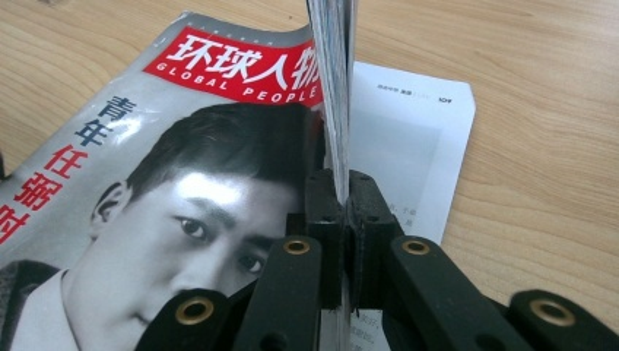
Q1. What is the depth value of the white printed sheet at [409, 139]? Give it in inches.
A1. 6.8 inches

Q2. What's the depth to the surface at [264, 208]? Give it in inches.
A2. 5.9 inches

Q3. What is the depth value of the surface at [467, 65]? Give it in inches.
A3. 7.8 inches

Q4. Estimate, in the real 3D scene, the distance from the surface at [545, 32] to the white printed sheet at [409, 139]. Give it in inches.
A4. 5.3 inches

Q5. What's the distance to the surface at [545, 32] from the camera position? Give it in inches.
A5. 8.3 inches

